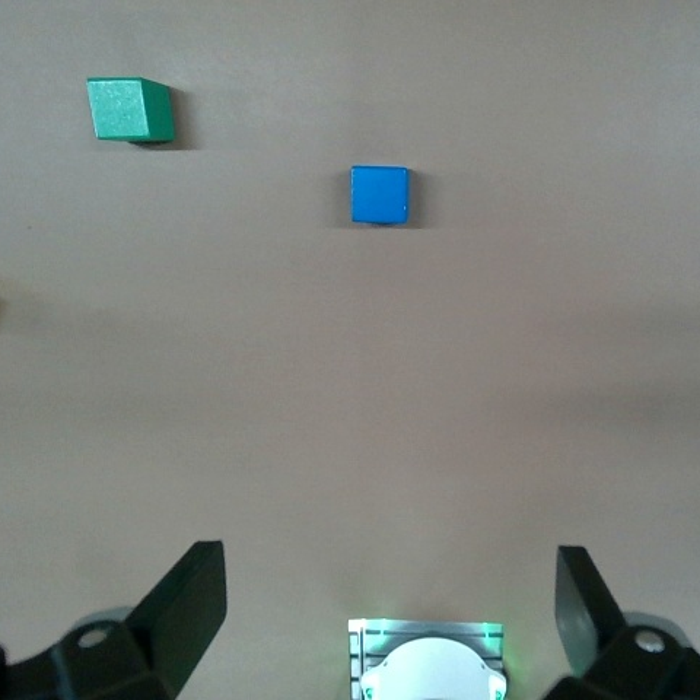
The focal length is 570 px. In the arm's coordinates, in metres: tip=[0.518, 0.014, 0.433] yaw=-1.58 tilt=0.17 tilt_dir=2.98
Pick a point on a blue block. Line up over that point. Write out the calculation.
Blue block: at (376, 185)
Spot straight below the gripper: (429, 293)
Offset right in the image ≈ -0.045 m
Offset up in the image ≈ 0.107 m
Image right, in the arm's axes = (cos(yaw), sin(yaw)) = (cos(-1.58), sin(-1.58)) = (-0.009, -1.000)
Image up, in the arm's axes = (-sin(yaw), cos(yaw)) = (1.000, -0.009)
Move = offset right × image right + offset up × image up = -0.045 × (-0.009, -1.000) + 0.107 × (1.000, -0.009) = (0.107, 0.044) m
Target = tip + move = (0.518, 0.014) + (0.107, 0.044) = (0.625, 0.058) m
Length of the move = √(0.107² + 0.044²) = 0.116 m
Lined up before moving (within 0.02 m)? 0.116 ≥ 0.02, so no
